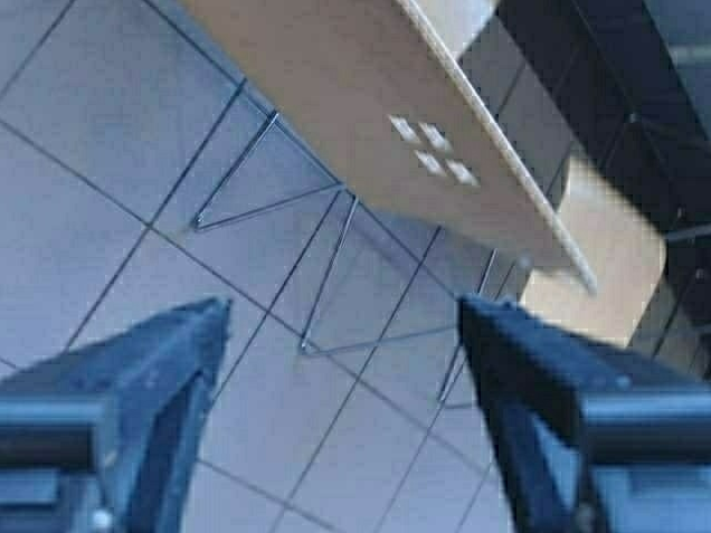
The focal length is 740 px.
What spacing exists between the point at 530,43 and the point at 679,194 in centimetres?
77.9

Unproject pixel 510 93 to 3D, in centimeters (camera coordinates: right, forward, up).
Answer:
(33.2, 161.2, 37.3)

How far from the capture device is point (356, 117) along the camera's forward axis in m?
0.646

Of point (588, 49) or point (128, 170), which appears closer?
point (128, 170)

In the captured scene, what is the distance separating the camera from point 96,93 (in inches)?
43.45

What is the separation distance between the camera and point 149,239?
46.08 inches

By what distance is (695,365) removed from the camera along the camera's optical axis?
7.441 ft

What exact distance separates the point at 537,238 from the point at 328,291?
2.521 feet

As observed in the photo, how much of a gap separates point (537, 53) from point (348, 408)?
2.873 ft

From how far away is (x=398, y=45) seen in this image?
47.9 cm

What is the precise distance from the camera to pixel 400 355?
58.54 inches

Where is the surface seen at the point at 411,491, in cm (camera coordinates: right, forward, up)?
(11.9, 156.6, -47.6)

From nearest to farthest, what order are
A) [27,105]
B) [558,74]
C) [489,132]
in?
[489,132] < [27,105] < [558,74]

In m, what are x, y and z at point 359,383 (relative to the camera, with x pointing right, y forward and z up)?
(0.007, 1.427, -0.226)

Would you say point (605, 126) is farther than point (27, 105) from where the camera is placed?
Yes

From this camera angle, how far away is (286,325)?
1304mm

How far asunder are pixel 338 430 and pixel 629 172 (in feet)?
3.482

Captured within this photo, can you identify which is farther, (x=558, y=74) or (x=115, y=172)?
(x=558, y=74)

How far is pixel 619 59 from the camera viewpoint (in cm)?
181.3

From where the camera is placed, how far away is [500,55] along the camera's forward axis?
62.07 inches

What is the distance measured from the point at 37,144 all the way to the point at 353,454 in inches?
31.43

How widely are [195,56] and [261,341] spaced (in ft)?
1.569

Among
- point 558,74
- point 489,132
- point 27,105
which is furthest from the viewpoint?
point 558,74
